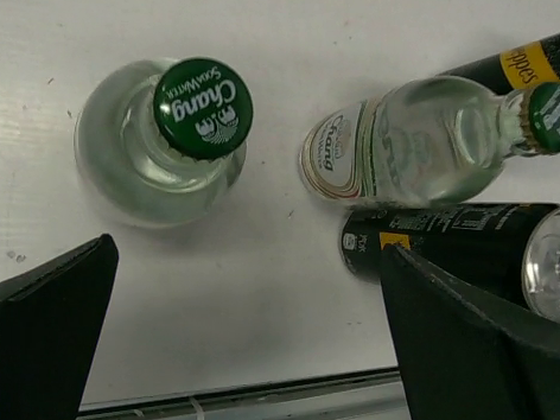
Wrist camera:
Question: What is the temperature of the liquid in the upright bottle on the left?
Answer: The temperature of the liquid cannot be determined from the photo.

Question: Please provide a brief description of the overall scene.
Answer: Several drink containers rest on a scuffed white surface, with a clear bottle standing upright on the left and another lying on its side on the right. Black containers with yellow markings lie near the right edge, and two dark gripper fingers extend into view from the bottom corners.

Question: which is deeper point 118,202 or point 53,388
Answer: I'd go with point 118,202.

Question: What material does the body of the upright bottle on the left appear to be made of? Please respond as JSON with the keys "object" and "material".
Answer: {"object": "upright bottle", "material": "glass"}

Question: How far is point 197,267 from where the picture was taken in m?
Answer: Its depth is about 0.285 m.

Question: Point 428,394 or the can near 481,247, farther from camera?
Answer: That would be the can near 481,247.

Question: how far is it the can near 481,247 to point 118,202
Measure in m.
Answer: Roughly 0.158 m in a straight line.

